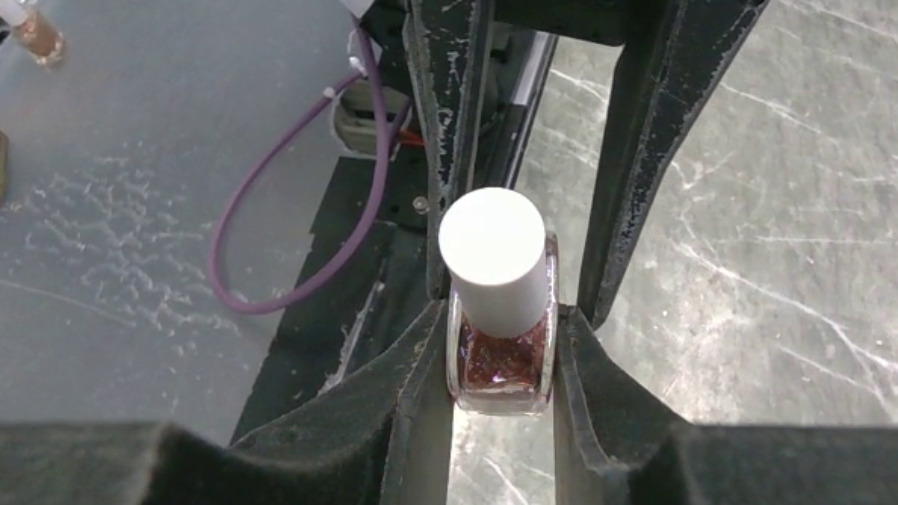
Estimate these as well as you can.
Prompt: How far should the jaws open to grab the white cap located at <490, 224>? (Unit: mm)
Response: 14 mm.

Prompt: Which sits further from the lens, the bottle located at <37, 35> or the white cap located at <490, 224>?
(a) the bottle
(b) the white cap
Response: a

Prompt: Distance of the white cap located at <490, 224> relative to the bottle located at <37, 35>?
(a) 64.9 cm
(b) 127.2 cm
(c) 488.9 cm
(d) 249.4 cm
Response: a

